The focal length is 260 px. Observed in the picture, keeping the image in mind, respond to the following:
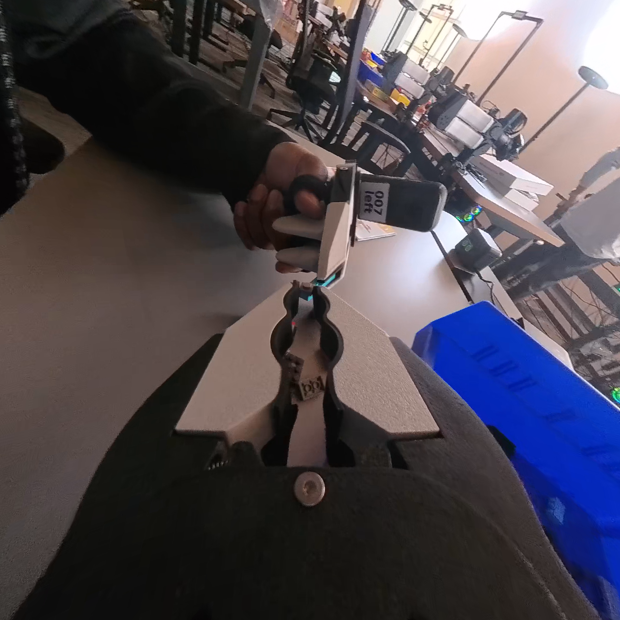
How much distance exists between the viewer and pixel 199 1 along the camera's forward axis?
90.49 inches

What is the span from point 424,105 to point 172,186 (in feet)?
6.246

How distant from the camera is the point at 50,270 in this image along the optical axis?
0.187m

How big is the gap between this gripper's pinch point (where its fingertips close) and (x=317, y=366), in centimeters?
11.2

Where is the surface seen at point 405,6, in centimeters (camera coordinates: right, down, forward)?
(171.0, -546.0, 467.7)

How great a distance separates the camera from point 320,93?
250.8 centimetres

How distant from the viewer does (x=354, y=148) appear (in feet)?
10.139

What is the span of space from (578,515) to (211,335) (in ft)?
1.385

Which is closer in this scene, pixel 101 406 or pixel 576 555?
pixel 101 406

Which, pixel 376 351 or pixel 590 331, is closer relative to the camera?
pixel 376 351

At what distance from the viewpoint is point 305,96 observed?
255.7cm

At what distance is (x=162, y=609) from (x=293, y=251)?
0.202m

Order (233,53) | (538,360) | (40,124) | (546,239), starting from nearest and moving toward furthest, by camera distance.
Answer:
1. (538,360)
2. (40,124)
3. (546,239)
4. (233,53)

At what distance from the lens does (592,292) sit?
2315 mm

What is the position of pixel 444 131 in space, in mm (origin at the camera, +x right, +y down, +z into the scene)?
(549, -728, 1059)

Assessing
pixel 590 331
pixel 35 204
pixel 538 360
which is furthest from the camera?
pixel 590 331

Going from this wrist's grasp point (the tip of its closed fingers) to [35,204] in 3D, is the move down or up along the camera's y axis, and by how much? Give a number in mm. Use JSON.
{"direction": "up", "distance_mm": 71}

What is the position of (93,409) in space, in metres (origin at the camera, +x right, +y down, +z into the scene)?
(-0.128, 0.059, 0.154)

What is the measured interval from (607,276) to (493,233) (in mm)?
2049

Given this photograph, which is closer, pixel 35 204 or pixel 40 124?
pixel 35 204

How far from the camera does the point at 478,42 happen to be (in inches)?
157.24

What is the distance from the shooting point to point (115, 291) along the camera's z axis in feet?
0.653

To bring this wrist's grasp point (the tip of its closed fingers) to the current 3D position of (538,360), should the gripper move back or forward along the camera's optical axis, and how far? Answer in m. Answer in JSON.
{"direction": "forward", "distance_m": 0.090}

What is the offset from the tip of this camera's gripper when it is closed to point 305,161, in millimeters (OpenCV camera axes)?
(-3, -113, 71)

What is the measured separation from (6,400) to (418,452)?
8.06 inches

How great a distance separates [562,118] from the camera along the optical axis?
3277mm

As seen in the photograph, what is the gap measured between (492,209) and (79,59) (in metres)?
1.343
